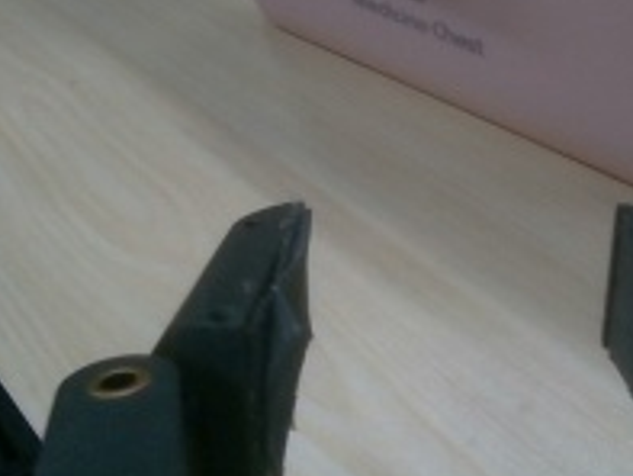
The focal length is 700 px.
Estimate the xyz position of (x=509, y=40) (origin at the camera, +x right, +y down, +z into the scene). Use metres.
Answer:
(0.059, -0.060, 0.204)

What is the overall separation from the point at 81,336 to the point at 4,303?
3.4 centimetres

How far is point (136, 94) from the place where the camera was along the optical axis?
0.297 metres

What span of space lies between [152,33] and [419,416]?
22.4 centimetres

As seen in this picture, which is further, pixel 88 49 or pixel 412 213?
pixel 88 49

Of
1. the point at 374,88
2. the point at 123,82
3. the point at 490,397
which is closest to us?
the point at 490,397

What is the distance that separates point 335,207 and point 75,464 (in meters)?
0.177

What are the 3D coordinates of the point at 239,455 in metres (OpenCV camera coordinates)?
(-0.008, 0.023, 0.076)

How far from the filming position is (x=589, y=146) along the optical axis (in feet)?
0.693

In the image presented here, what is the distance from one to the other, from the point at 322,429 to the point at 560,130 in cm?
11.8

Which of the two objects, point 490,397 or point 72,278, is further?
point 72,278

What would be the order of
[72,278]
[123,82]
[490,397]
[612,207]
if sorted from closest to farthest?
[490,397], [612,207], [72,278], [123,82]

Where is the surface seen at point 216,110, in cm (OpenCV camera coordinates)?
(-3.8, -5.0, 27.9)

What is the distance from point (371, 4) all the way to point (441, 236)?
8.6cm

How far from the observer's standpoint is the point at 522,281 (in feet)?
0.656

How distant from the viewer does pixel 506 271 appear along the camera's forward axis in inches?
8.01

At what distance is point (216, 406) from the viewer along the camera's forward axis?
2.95 inches

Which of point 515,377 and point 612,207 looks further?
point 612,207

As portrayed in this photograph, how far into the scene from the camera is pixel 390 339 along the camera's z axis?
0.650 ft

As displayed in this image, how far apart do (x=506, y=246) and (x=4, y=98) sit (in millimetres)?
228

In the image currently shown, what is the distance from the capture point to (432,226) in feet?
0.721

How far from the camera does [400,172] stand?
23.7 cm

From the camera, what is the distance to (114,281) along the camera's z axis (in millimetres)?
235
